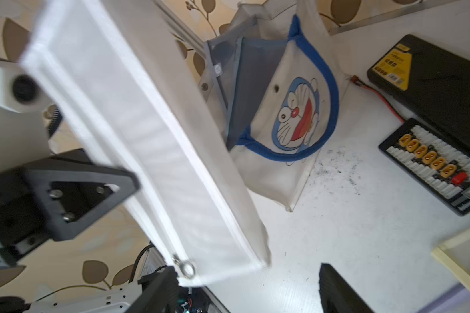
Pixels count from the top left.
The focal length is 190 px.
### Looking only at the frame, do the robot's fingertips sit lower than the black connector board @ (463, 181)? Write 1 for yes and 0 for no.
1.

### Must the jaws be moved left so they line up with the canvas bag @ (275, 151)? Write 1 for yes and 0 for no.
0

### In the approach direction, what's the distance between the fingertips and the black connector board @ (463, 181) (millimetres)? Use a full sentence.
Projected onto the approach axis, the distance from the fingertips to the black connector board @ (463, 181) comes to 170 mm.

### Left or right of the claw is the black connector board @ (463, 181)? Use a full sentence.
For alignment with the black connector board @ (463, 181), the direction of travel is right.

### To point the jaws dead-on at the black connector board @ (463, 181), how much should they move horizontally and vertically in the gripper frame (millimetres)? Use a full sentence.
Aligning the claw with the black connector board @ (463, 181) in the end effector's frame takes 302 mm to the right and 47 mm down.

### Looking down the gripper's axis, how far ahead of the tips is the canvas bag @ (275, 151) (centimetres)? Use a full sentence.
The gripper's remaining advance to be level with the canvas bag @ (275, 151) is 22.4 cm.

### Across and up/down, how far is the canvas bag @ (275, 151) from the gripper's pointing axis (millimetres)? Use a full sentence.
The alignment correction needed for the canvas bag @ (275, 151) in the gripper's own frame is 47 mm to the right and 28 mm down.

